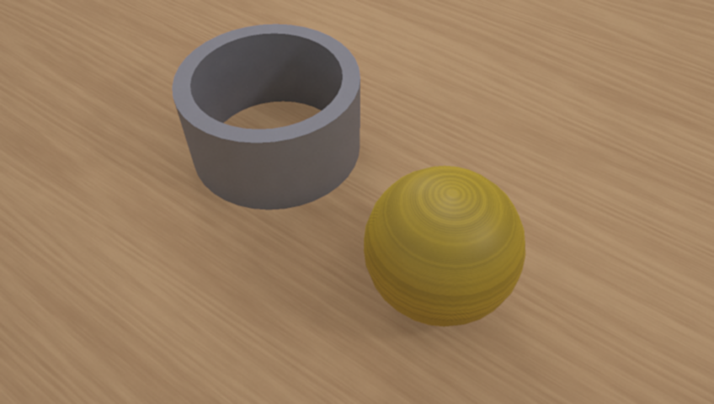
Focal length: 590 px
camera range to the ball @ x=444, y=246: 213 mm
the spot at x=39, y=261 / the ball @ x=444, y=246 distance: 197 mm
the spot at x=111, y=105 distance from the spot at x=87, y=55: 58 mm
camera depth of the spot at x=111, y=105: 353 mm
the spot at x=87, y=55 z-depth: 386 mm
